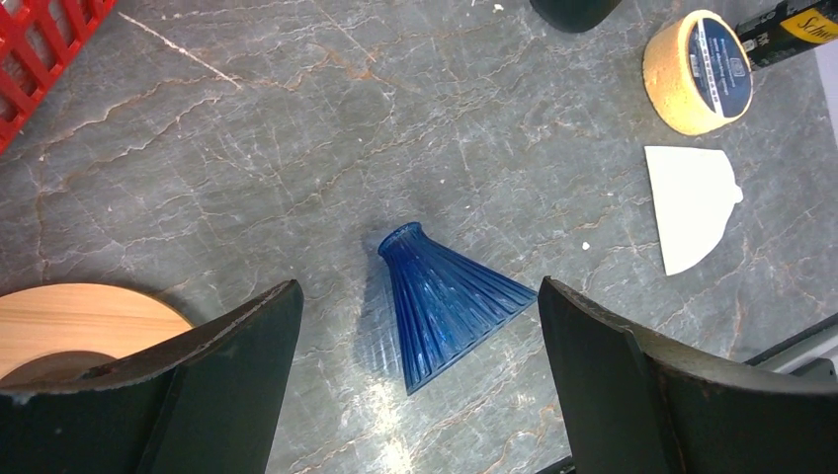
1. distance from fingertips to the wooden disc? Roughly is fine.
158 millimetres.
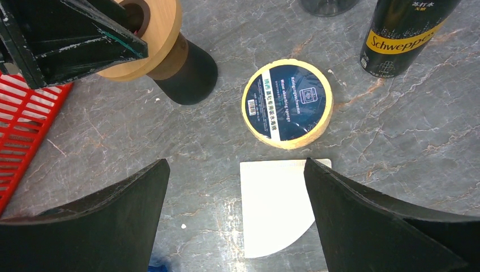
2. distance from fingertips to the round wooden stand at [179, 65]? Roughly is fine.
196 millimetres.
